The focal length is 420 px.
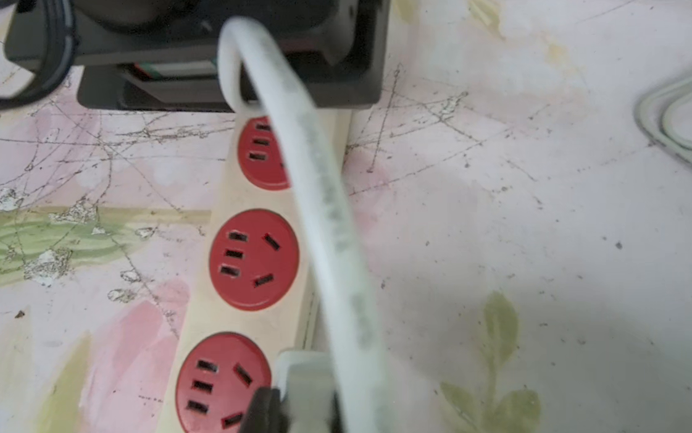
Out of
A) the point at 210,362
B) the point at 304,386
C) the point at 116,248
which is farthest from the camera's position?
the point at 116,248

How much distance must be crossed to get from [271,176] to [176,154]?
2.93 inches

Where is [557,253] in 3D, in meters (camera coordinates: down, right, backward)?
(0.013, 0.085, -0.182)

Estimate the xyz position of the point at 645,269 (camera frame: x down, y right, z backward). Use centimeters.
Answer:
(1.8, 11.5, -17.8)

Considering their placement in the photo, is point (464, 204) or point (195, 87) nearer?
point (195, 87)

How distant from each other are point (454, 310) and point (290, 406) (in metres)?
0.11

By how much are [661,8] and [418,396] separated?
0.651ft

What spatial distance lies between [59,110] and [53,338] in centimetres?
12.7

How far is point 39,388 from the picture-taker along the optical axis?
0.644 ft

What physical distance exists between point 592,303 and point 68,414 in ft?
0.76

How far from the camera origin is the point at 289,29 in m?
0.09

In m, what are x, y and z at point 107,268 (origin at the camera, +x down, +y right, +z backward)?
(0.025, -0.125, -0.207)

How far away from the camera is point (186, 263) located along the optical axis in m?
0.20

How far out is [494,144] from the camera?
0.645 feet

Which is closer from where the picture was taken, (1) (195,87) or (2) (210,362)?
(1) (195,87)

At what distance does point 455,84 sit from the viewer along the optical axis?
0.21 m

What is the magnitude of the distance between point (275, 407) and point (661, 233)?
170 millimetres

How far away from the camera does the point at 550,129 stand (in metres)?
0.20

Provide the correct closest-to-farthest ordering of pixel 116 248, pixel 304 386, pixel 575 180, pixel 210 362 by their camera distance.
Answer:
pixel 304 386, pixel 210 362, pixel 575 180, pixel 116 248

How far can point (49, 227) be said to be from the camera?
0.711 feet

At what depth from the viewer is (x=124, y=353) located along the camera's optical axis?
0.641ft

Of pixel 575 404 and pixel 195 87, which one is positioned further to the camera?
pixel 575 404

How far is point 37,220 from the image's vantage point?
0.719ft
